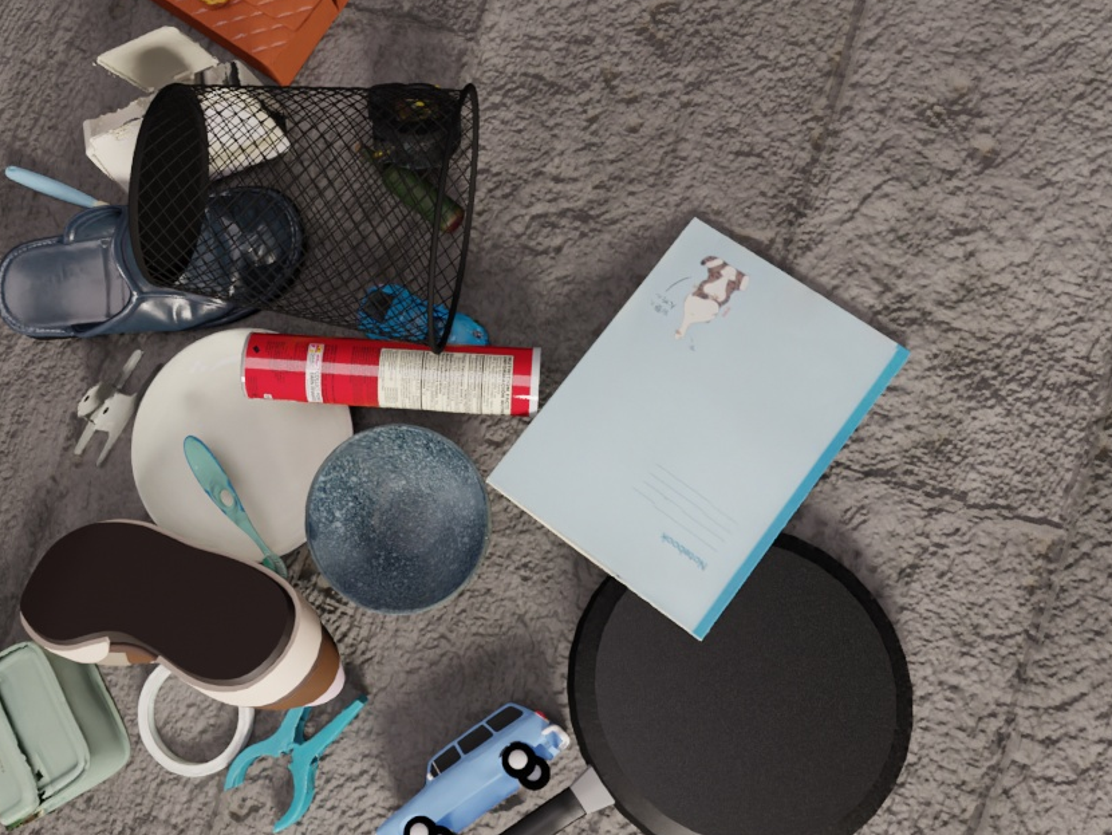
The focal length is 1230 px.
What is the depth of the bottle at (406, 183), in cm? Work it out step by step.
Edge pixels: (359, 150), (461, 225)
Actual size parallel to the image plane: about 9.9 cm
Size in the image = sqrt((461 - 359)^2 + (225 - 150)^2) = 127 px
Distance from the camera = focal length * actual size / size in the image = 1230 * 9.9 / 127 = 95.9 cm
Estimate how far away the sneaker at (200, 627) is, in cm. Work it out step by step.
Edge pixels: (24, 586), (343, 674)
Actual size parallel to the image plane: about 24.9 cm
Size in the image = sqrt((343 - 24)^2 + (674 - 586)^2) = 331 px
Distance from the camera = focal length * actual size / size in the image = 1230 * 24.9 / 331 = 92.5 cm
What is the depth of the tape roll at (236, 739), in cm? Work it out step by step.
Edge pixels: (138, 697), (243, 747)
Actual size parallel to the image plane: about 9.0 cm
Size in the image = sqrt((243 - 138)^2 + (747 - 697)^2) = 116 px
Distance from the camera = focal length * actual size / size in the image = 1230 * 9.0 / 116 = 95.4 cm
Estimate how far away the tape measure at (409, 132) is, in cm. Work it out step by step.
Edge pixels: (370, 127), (461, 127)
Actual size parallel to the image plane: about 7.0 cm
Size in the image = 461 - 370 = 91 px
Distance from the camera = focal length * actual size / size in the image = 1230 * 7.0 / 91 = 94.6 cm
